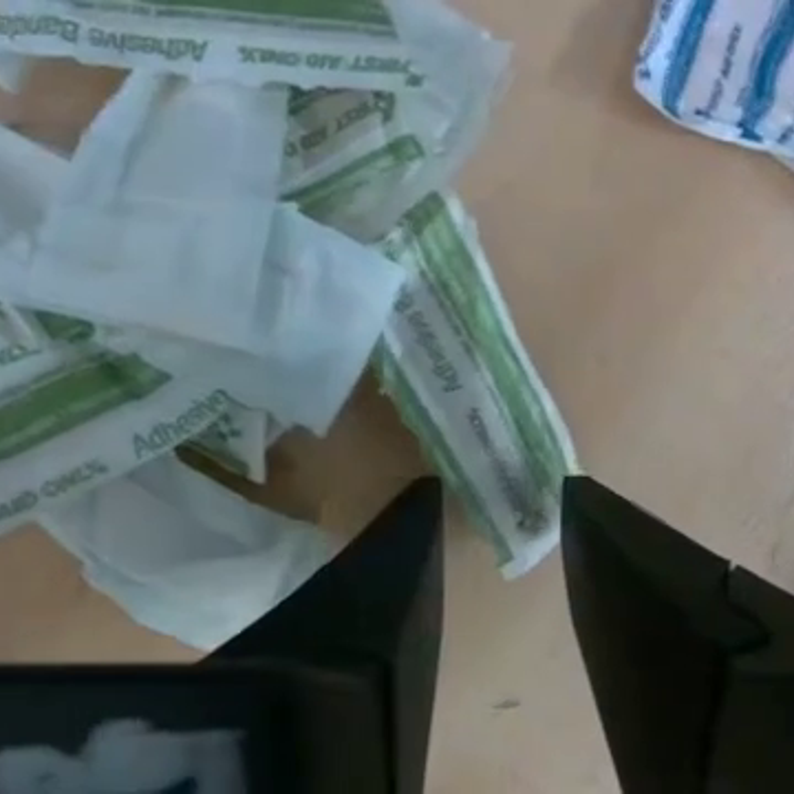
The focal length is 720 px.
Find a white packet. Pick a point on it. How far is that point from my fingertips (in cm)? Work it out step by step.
Where the fingertips would meet: pixel (521, 512), depth ≈ 10.9 cm
White packet: pixel (462, 382), depth ≈ 10.1 cm
Ahead = object depth - fingertip depth = 10.1 - 10.9 = -0.8 cm
Right of the fingertips ≈ -0.9 cm
Down from the fingertips ≈ -2.0 cm
Straight-line distance = sqrt(ahead^2 + right^2 + down^2) = sqrt((-0.8)^2 + (-0.9)^2 + (-2.0)^2) = 2.3 cm
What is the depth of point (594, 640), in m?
0.091
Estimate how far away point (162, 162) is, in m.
0.077
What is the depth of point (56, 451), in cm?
8.0
